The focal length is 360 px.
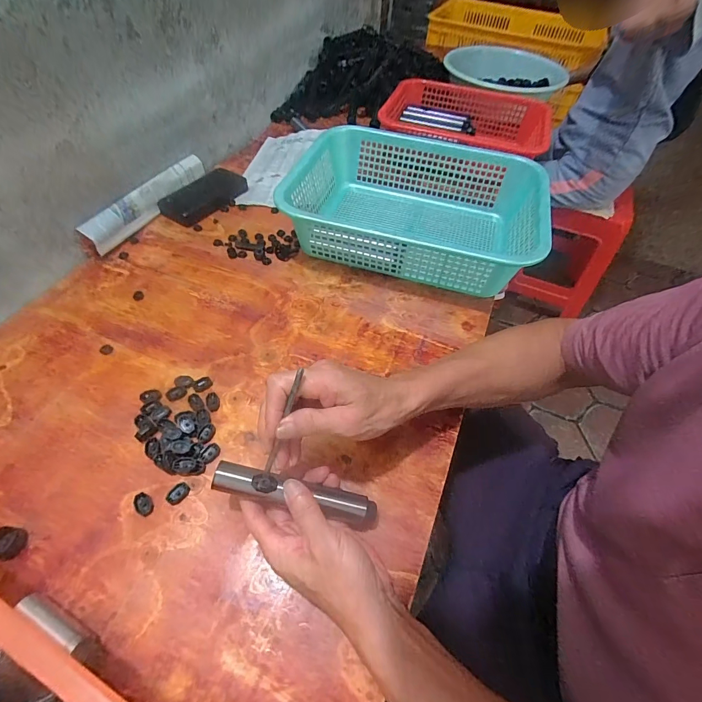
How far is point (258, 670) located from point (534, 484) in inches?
15.02

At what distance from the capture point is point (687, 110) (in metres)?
0.872

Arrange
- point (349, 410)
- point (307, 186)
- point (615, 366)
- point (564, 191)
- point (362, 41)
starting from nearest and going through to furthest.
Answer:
point (349, 410) → point (615, 366) → point (307, 186) → point (362, 41) → point (564, 191)

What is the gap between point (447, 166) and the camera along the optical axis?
636 mm

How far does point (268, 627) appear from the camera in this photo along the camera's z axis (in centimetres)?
30.4

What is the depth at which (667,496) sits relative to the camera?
25.5cm

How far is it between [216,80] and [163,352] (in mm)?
522

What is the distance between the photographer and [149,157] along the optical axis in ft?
1.914

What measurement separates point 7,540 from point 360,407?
1.133 feet

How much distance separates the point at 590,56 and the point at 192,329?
4.034 feet

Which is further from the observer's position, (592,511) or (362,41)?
(362,41)

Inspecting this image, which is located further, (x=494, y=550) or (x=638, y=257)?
(x=638, y=257)

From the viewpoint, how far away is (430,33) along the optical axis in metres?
1.145

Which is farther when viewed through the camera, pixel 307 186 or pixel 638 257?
pixel 638 257

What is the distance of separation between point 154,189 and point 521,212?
2.025ft

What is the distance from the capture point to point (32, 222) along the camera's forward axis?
471 mm

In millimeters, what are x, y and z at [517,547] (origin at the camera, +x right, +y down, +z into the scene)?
(210, 250, 453)

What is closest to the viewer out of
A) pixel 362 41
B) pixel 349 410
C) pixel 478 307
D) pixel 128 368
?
pixel 349 410

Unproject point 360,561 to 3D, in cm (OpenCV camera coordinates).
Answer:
(0.8, 16.6, 28.1)

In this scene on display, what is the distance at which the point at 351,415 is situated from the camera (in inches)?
11.59

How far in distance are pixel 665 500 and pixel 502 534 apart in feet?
0.828

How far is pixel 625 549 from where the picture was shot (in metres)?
0.288

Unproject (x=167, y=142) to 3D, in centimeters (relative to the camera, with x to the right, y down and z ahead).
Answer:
(-31.0, -35.3, 60.5)
